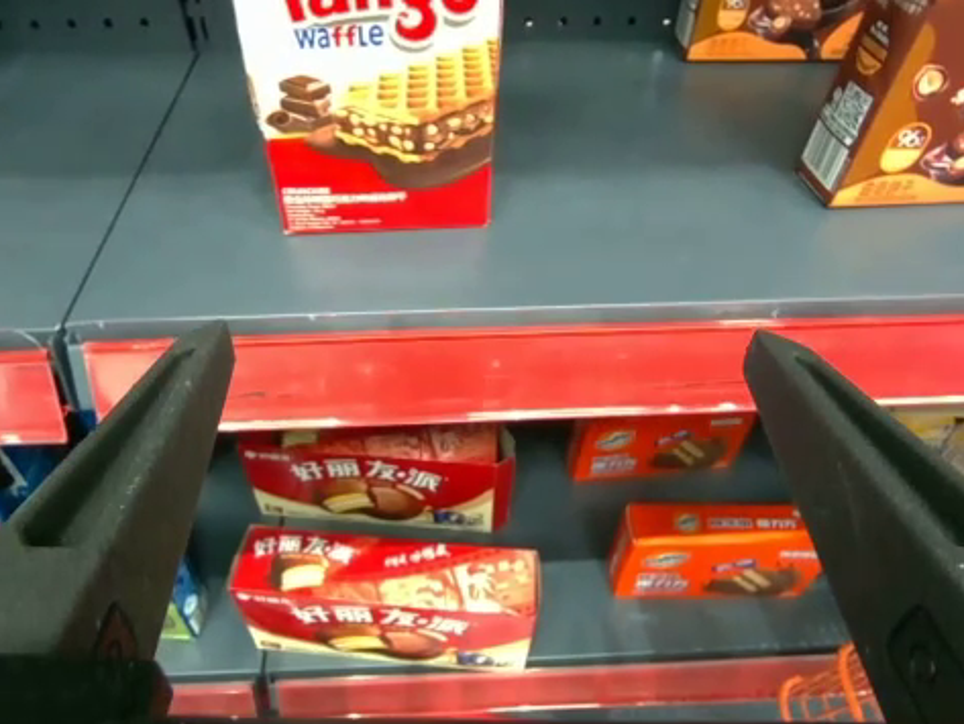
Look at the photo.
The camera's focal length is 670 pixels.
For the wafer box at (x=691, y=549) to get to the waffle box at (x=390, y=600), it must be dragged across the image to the left.
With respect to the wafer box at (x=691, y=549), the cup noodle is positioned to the left in the frame.
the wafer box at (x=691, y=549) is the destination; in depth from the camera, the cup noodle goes farther
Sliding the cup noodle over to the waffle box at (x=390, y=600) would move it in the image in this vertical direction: down.
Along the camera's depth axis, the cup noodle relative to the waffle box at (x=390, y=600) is closer.
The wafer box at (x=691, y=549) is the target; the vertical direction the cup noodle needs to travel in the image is down.
